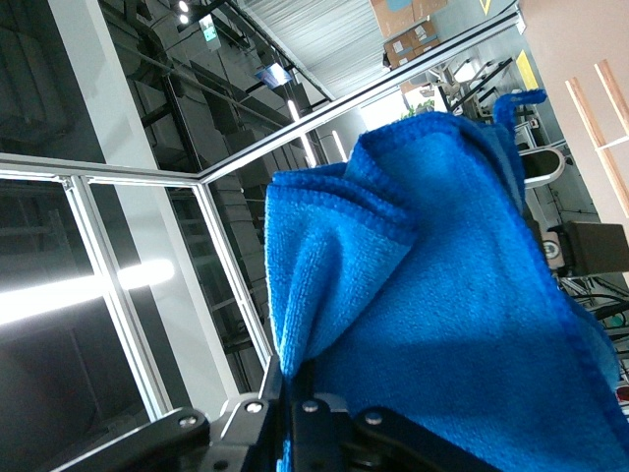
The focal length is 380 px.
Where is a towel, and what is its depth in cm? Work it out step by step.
Pixel: (451, 295)
Endpoints: (275, 347), (557, 285)
Size in the image = sqrt((557 - 275)^2 + (347 - 285)^2) = 289 px
Real size ≈ 10.7 cm
Distance = focal length * real size / size in the image = 380 * 10.7 / 289 = 14.1 cm
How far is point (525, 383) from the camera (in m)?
0.135
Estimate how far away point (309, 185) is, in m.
0.142
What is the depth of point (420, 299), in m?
0.146
